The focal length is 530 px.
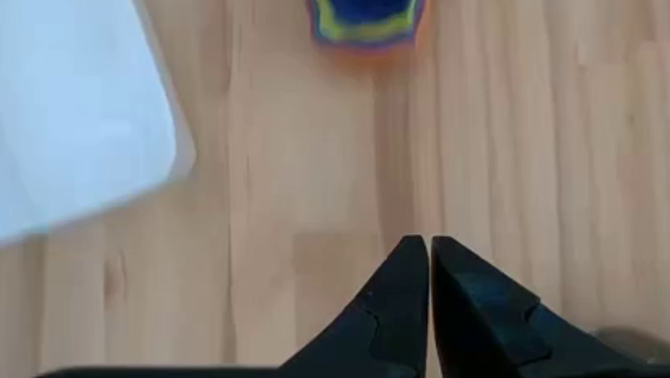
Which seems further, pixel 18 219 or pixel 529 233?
pixel 529 233

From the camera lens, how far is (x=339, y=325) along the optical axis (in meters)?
0.069

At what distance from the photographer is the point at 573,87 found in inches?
16.08

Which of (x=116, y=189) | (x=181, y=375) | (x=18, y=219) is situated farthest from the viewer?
(x=116, y=189)

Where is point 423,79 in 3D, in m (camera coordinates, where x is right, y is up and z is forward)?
(0.070, 0.086, 0.408)

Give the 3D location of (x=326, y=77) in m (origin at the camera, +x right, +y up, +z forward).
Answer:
(-0.006, 0.086, 0.408)

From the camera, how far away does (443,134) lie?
0.407 meters

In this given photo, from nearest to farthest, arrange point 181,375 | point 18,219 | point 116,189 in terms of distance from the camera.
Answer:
point 181,375
point 18,219
point 116,189

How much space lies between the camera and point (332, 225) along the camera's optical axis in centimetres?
40.5

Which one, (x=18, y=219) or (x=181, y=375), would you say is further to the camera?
(x=18, y=219)

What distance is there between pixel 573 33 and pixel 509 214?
0.515 ft

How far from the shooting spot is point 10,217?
0.356 meters

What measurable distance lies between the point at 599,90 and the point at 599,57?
0.089 ft

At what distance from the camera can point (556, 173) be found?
407 mm

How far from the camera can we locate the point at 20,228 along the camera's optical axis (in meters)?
0.345

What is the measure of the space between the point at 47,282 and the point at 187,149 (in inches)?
5.60

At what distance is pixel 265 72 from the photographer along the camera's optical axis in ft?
1.339

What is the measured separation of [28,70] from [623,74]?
0.461 meters

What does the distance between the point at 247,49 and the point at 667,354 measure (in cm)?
38.2

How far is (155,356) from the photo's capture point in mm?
403

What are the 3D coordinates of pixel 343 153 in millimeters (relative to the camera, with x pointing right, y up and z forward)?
(8, 27, 407)

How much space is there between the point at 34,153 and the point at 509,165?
1.167 feet
